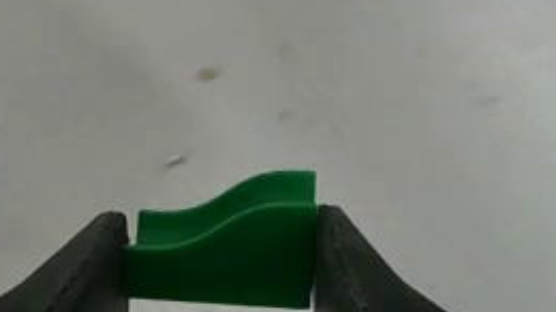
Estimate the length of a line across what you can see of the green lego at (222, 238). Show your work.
Real size ≈ 1.8 cm
Endpoints: (222, 193), (222, 302)
Size in the image = 302 − 193 = 109 px
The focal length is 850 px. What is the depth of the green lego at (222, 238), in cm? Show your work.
Depth = focal length × real size / size in the image = 850 × 1.8 / 109 = 14.0 cm
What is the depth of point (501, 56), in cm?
23.3
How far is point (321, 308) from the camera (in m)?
0.126
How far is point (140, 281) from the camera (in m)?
0.141
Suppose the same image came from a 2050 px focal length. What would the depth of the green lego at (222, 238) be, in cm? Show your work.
Depth = focal length × real size / size in the image = 2050 × 1.8 / 109 = 33.9 cm
